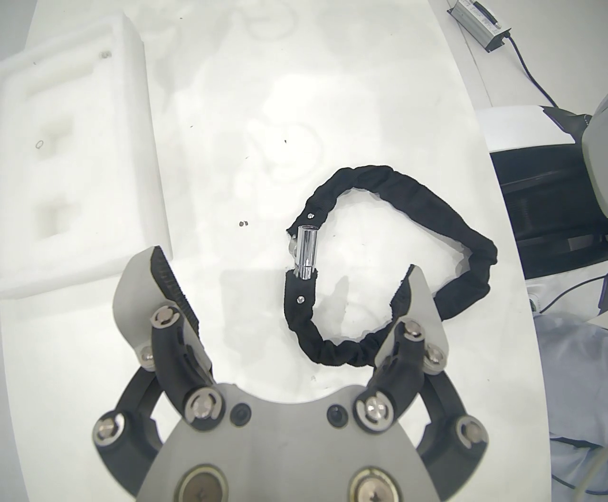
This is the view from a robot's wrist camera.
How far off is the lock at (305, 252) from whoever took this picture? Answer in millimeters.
approx. 203mm
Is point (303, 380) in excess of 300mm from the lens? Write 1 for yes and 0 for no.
0
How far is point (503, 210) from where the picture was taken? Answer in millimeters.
approx. 238mm
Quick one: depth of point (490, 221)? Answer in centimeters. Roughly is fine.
approx. 24cm
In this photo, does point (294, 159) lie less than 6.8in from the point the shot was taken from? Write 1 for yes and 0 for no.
0
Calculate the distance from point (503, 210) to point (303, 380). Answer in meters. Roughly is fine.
approx. 0.28m
